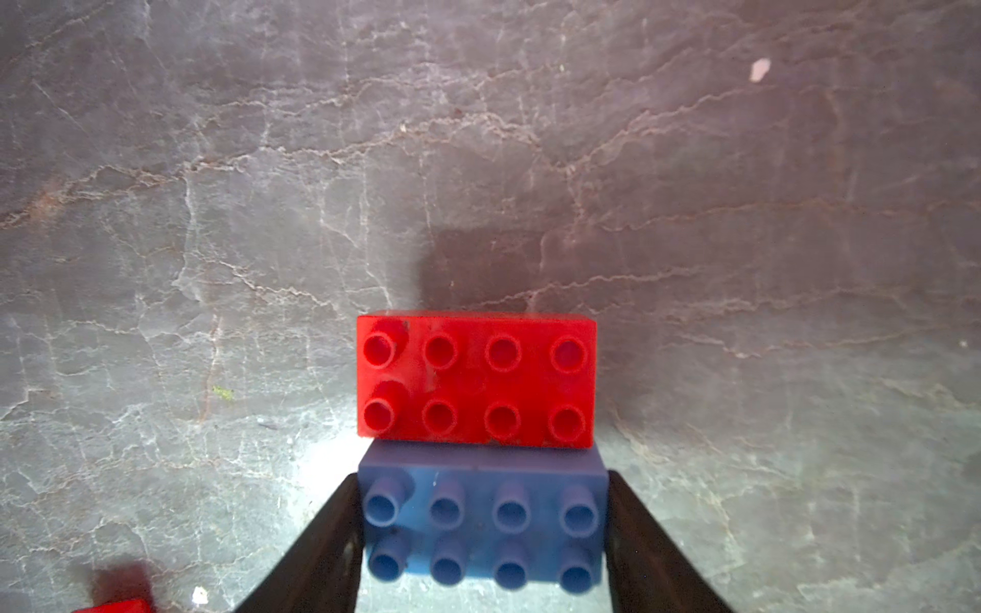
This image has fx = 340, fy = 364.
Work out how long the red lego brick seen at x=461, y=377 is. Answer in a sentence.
My estimate is 62 millimeters.
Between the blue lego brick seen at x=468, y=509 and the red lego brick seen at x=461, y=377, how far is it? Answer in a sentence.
I get 30 millimeters.
